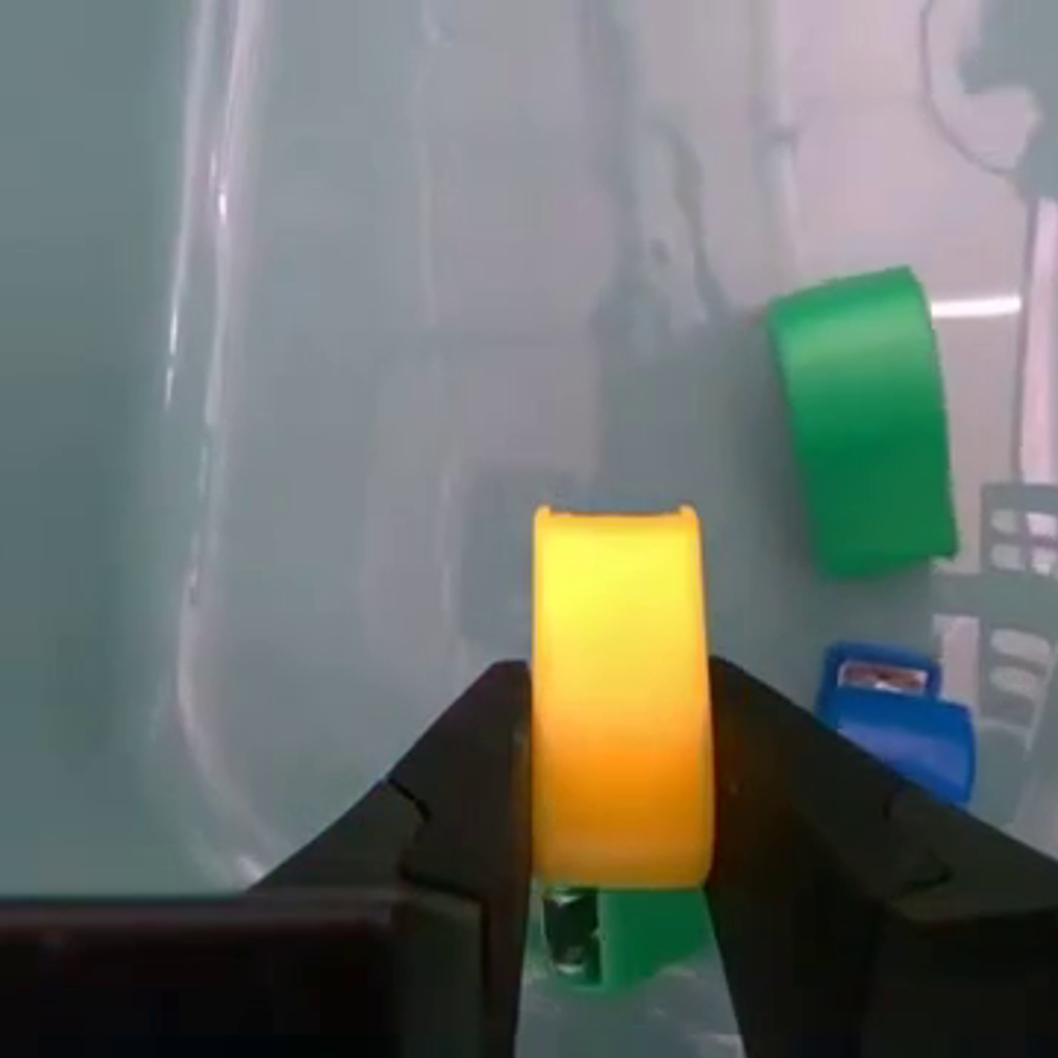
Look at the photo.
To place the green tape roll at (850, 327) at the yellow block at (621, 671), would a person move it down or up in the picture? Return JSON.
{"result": "down"}
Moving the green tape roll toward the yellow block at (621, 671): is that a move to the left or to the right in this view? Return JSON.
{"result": "left"}
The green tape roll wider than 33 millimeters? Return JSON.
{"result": false}
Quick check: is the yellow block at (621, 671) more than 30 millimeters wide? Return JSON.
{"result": false}
